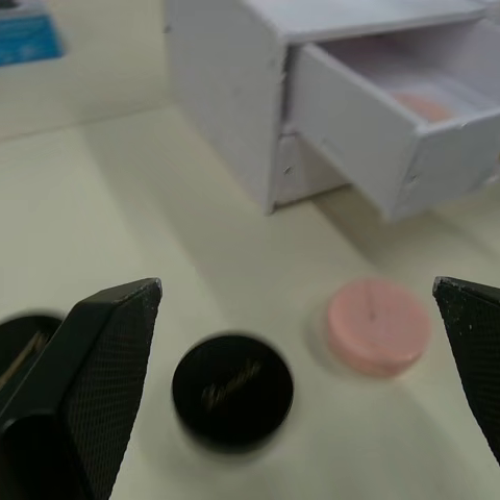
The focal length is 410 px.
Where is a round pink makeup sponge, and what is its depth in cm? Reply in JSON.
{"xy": [378, 322], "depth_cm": 21.8}
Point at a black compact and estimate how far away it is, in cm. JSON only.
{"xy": [232, 388], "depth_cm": 18.2}
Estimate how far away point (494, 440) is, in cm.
7.7
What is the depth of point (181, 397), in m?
0.179
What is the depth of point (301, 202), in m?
0.308
